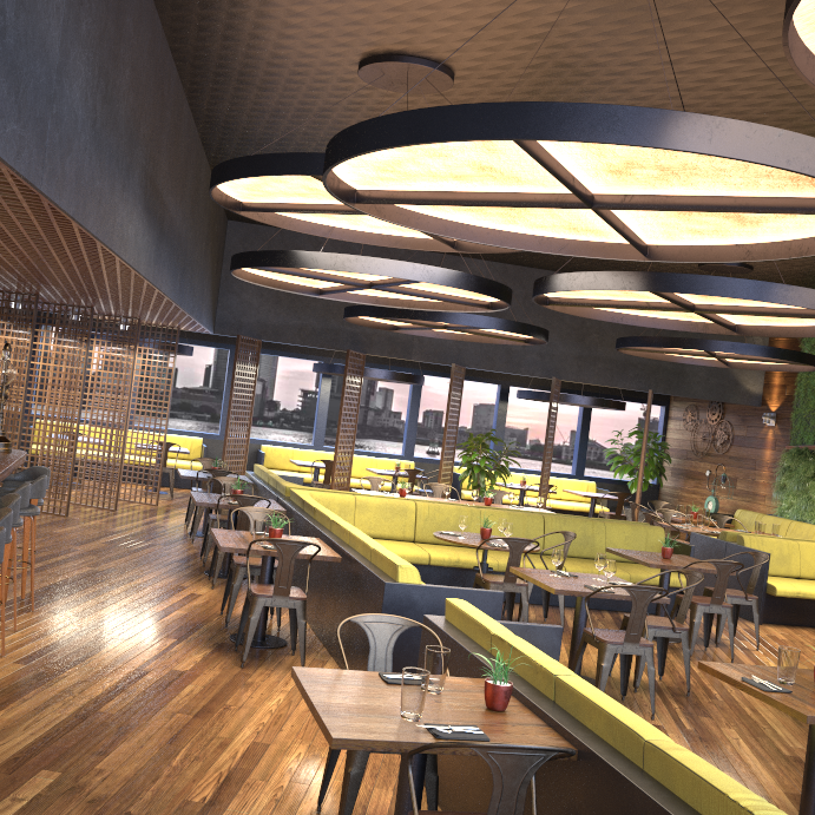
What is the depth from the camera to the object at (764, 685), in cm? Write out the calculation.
Edge pixels: (742, 675), (789, 693)
Physical span across the line of sight: about 24.9 cm
Span in pixels = sqrt((789 - 742)^2 + (693 - 675)^2) = 50 px
Focal length: about 1050 px
Depth = focal length * physical span / span in pixels = 1050 * 24.9 / 50 = 522.9 cm
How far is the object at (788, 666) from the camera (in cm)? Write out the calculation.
Edge pixels: (789, 646), (782, 684)
Physical span across the line of sight: about 19.4 cm
Span in pixels = sqrt((789 - 782)^2 + (684 - 646)^2) = 39 px
Depth = focal length * physical span / span in pixels = 1050 * 19.4 / 39 = 522.3 cm
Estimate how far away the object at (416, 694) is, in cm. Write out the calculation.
Edge pixels: (415, 666), (410, 721)
Physical span across the line of sight: about 20.2 cm
Span in pixels = sqrt((415 - 410)^2 + (721 - 666)^2) = 55 px
Depth = focal length * physical span / span in pixels = 1050 * 20.2 / 55 = 385.6 cm
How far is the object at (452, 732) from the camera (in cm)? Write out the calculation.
Edge pixels: (423, 726), (488, 741)
Physical span across the line of sight: about 23.9 cm
Span in pixels = sqrt((488 - 423)^2 + (741 - 726)^2) = 67 px
Depth = focal length * physical span / span in pixels = 1050 * 23.9 / 67 = 374.6 cm
